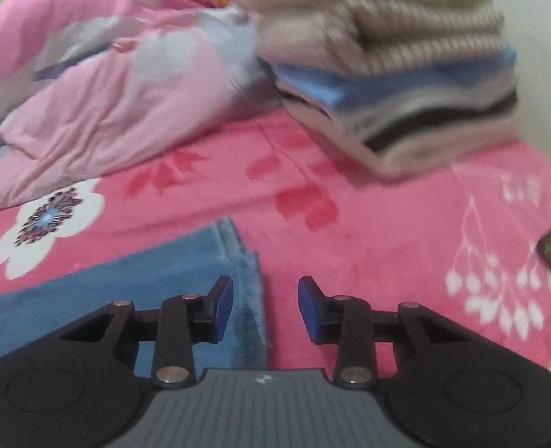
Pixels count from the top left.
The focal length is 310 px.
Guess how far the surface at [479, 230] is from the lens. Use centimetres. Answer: 19.9 centimetres.
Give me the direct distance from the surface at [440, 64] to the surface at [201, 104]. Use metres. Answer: 0.332 metres.
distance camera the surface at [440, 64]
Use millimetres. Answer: 223 millimetres.
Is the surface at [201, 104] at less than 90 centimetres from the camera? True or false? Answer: True.
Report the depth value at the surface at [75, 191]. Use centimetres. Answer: 42.0 centimetres.
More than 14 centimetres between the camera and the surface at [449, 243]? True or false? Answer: True.
